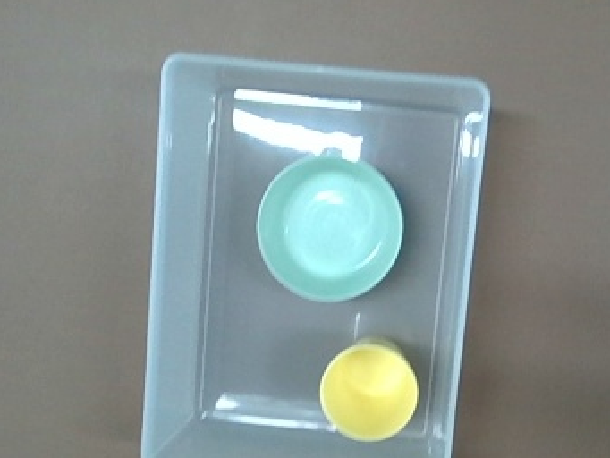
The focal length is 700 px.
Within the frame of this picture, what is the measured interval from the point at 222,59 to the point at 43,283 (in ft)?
0.928

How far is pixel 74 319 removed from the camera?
2.162ft

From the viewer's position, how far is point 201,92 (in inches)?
23.39

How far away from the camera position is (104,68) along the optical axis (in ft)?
2.103

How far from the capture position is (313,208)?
0.619m

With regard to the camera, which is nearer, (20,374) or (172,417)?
(172,417)

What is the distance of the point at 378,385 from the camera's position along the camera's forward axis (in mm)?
561

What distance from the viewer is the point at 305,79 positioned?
54.5 centimetres

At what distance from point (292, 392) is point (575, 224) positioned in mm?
296

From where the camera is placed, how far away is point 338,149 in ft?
2.020

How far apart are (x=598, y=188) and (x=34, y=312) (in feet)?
1.702

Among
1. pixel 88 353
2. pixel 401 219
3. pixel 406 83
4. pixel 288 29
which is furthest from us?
pixel 88 353

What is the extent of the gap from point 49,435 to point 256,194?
0.984ft

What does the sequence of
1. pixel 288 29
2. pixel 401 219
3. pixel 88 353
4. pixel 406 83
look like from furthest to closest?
pixel 88 353 → pixel 288 29 → pixel 401 219 → pixel 406 83

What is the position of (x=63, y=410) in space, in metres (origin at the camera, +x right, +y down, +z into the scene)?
(-0.221, 0.169, 0.666)

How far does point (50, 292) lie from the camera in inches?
26.01

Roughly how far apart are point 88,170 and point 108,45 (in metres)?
0.111

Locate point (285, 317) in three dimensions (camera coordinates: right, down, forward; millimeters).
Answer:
(-16, 80, 631)

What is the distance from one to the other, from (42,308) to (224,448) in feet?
0.711

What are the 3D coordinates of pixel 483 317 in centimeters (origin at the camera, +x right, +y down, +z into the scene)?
(16.0, 7.9, 60.3)

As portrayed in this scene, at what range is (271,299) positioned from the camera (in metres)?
0.632

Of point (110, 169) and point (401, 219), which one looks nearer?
point (401, 219)
